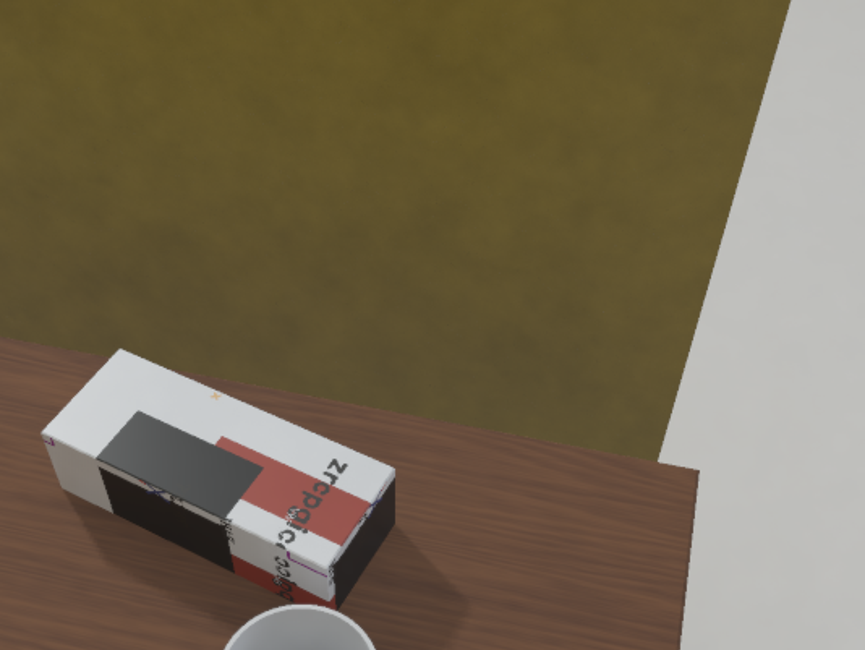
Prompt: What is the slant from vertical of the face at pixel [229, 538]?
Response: 0 deg

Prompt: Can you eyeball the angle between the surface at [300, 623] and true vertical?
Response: 1 deg

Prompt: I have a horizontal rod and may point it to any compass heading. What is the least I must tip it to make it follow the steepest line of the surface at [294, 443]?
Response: 0 deg

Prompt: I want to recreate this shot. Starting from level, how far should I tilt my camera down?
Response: 46 deg

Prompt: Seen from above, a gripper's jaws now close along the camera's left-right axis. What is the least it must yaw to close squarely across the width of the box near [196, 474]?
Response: 64 deg

